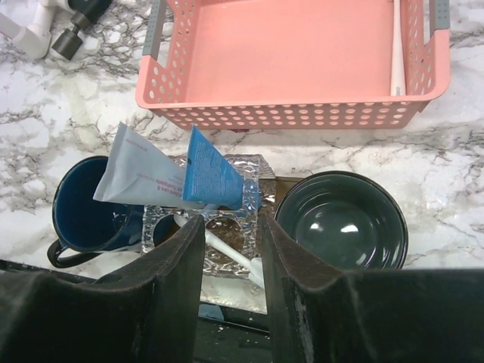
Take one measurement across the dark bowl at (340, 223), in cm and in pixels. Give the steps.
Real size ≈ 8.7 cm
Edge pixels: (288, 191), (407, 251)
Size in pixels = sqrt((407 - 288)^2 + (251 - 191)^2) = 133 px
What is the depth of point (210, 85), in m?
0.392
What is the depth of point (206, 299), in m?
0.335
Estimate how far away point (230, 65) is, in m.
0.391
